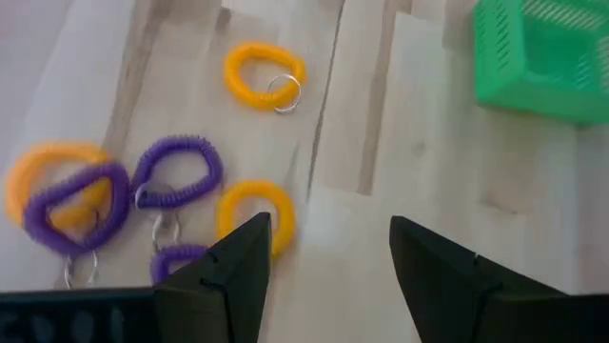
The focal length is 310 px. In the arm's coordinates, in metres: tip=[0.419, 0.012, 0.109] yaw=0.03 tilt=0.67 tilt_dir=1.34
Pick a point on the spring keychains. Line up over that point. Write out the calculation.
Spring keychains: at (178, 176)
Where the gripper would land: (294, 245)
Offset right in the picture ≈ -0.074 m
Offset up in the picture ≈ 0.040 m
Picture right, in the arm's axes = (cos(yaw), sin(yaw)) = (cos(0.03), sin(0.03)) = (1.000, 0.030)
Picture up, in the arm's axes = (-sin(yaw), cos(yaw)) = (-0.030, 1.000)
Move = offset right × picture right + offset up × picture up = -0.074 × (1.000, 0.030) + 0.040 × (-0.030, 1.000) = (-0.075, 0.038) m
Target = tip + move = (0.419, 0.012) + (-0.075, 0.038) = (0.344, 0.050) m
Distance to move = √((-0.075)² + 0.038²) = 0.084 m
Already lined up (within 0.02 m)? 0.084 ≥ 0.02, so no
